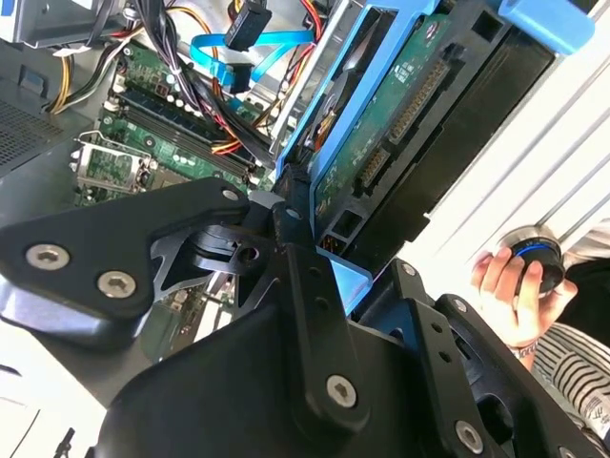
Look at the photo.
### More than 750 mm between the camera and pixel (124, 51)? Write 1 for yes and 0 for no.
0

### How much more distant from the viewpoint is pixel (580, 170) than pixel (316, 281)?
About 315 mm.

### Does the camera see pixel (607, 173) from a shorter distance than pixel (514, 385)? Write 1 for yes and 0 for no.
0

